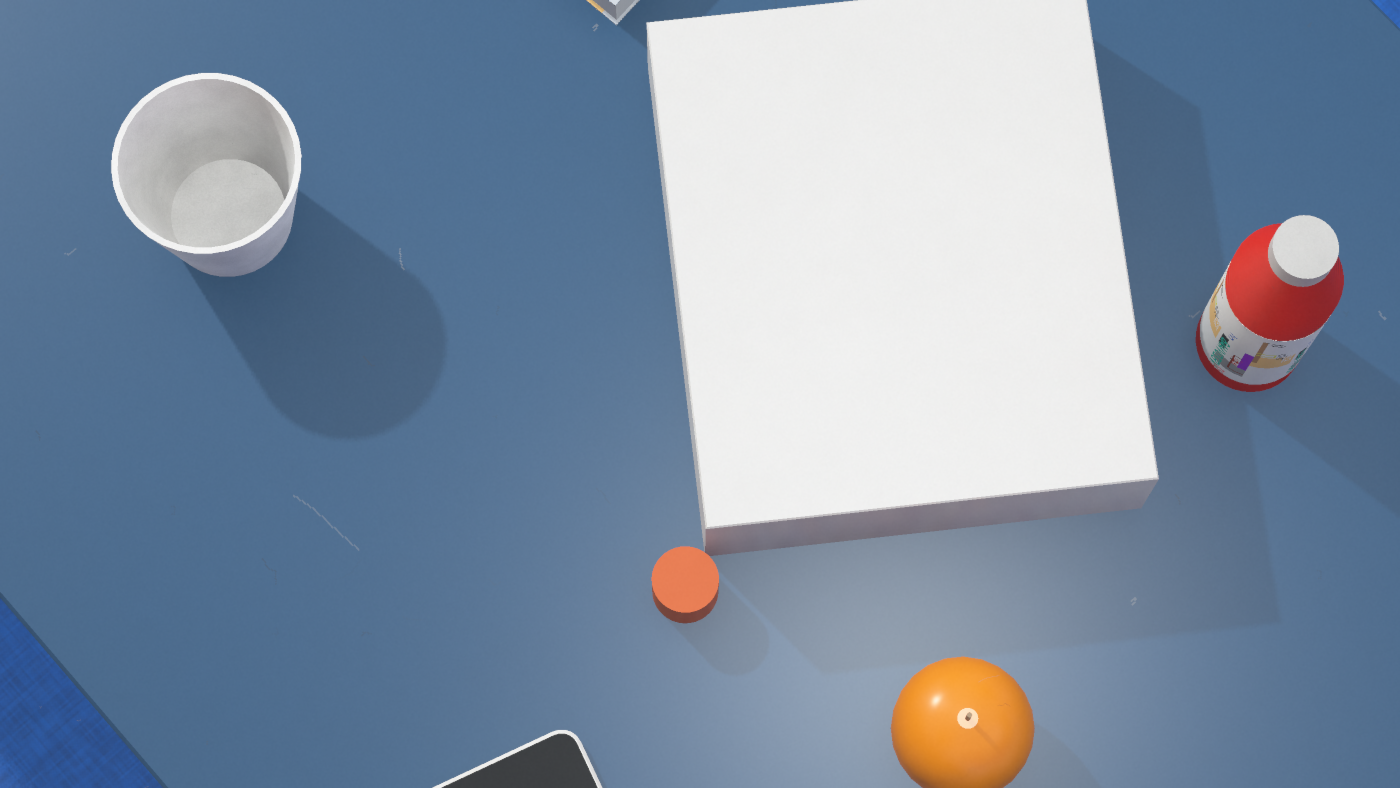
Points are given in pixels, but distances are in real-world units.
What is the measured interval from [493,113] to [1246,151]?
1.248 ft

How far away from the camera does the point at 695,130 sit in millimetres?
1660

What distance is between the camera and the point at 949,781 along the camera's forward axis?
1.600m

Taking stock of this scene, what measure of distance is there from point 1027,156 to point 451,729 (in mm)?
393

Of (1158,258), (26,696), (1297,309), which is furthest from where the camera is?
(26,696)

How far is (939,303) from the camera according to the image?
64.55 inches

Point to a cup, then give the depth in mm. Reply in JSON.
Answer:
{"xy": [210, 172], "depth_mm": 1719}

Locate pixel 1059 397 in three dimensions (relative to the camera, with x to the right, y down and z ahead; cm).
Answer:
(17.1, 0.2, 162.8)

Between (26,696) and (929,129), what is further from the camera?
(26,696)

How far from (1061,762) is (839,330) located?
0.235 m

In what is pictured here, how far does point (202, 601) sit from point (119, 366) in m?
0.127

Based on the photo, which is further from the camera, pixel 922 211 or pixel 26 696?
pixel 26 696

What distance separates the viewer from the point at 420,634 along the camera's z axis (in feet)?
5.465

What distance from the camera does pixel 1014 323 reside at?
5.372 ft

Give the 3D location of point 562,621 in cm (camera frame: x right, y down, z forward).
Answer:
(-6.7, 11.1, 166.8)

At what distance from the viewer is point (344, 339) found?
1702 millimetres

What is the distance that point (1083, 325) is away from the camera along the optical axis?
1.637 metres

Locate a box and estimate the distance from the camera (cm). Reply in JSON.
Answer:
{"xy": [897, 270], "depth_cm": 164.4}

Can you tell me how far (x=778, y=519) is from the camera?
5.293ft
